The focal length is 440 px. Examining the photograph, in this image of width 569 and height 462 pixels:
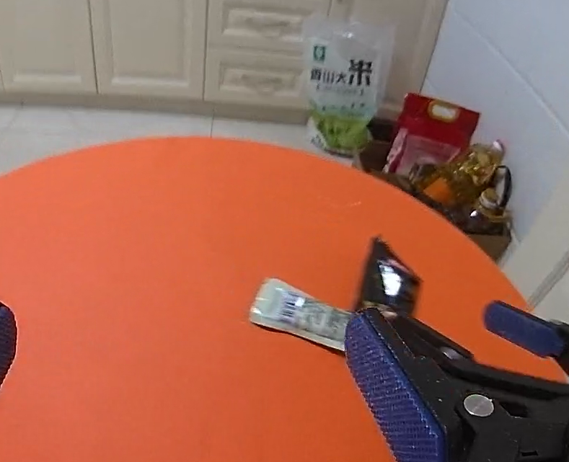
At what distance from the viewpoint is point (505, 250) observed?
1.044 meters

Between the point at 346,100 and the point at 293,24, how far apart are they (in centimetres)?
32.1

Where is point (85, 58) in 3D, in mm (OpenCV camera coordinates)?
(-736, -653, 1529)

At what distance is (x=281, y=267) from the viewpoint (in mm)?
366

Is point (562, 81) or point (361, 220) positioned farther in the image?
point (562, 81)

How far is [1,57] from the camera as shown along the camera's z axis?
4.867ft

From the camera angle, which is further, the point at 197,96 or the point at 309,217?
the point at 197,96

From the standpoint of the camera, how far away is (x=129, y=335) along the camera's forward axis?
0.299 metres

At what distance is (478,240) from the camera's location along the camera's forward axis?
1.056 metres

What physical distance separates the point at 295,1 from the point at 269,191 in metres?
1.223

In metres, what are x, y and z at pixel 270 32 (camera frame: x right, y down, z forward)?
(-0.027, -0.680, 1.493)

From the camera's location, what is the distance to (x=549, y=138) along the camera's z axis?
0.932 m

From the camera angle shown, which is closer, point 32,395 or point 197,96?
point 32,395

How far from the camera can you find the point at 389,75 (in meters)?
1.597

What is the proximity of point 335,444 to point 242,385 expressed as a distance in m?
0.073

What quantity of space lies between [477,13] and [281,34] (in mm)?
680

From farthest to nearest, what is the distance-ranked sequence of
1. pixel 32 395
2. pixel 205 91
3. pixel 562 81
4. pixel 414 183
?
1. pixel 205 91
2. pixel 414 183
3. pixel 562 81
4. pixel 32 395

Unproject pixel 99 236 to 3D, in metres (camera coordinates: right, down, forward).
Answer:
(-0.150, 0.007, 0.354)

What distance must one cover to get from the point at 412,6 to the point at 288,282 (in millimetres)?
1390

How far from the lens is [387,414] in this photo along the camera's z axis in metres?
0.107

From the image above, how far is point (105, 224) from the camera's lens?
36.6 centimetres

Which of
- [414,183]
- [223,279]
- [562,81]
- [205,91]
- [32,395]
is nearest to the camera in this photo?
[32,395]

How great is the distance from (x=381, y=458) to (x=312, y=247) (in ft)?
0.599
